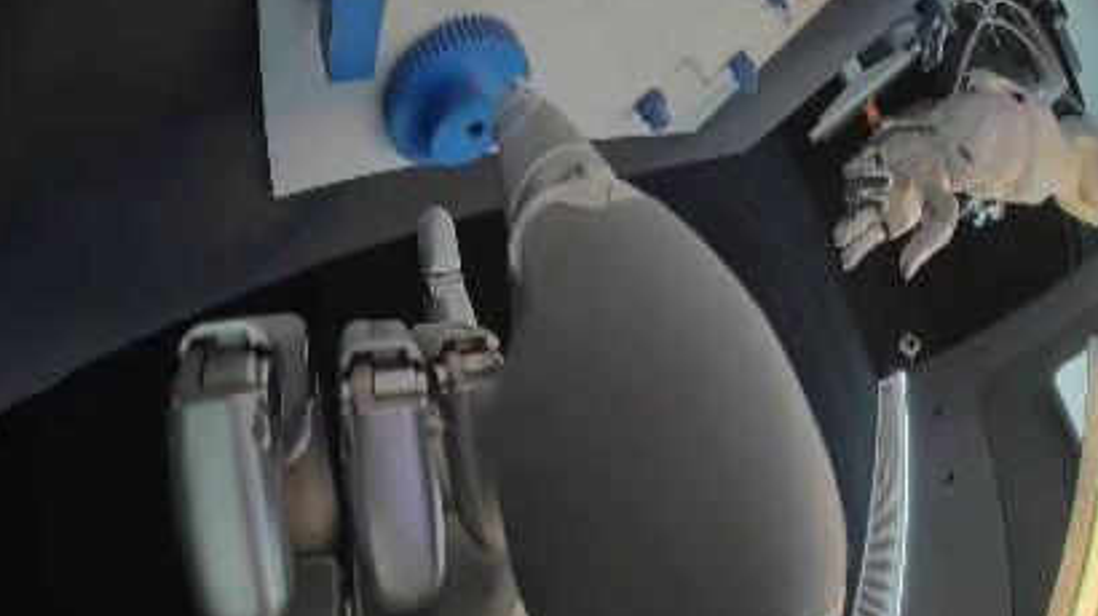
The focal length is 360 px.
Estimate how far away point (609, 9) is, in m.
0.145
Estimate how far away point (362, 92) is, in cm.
11.7
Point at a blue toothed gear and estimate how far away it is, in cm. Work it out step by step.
Location: (445, 92)
Edges: (415, 161), (487, 18)
Size in the image = √((487 − 415)² + (161 − 18)²) = 160 px
Real size ≈ 5.3 cm
Depth = focal length × real size / size in the image = 360 × 5.3 / 160 = 11.9 cm
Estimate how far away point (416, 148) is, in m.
0.133
